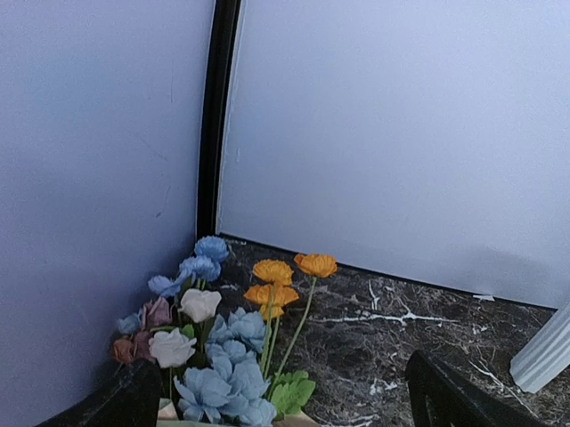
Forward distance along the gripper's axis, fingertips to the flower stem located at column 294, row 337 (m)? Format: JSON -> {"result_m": 0.212}
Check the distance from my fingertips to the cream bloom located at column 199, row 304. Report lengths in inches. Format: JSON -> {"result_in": 10.2}
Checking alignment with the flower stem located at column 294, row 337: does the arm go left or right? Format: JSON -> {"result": "right"}
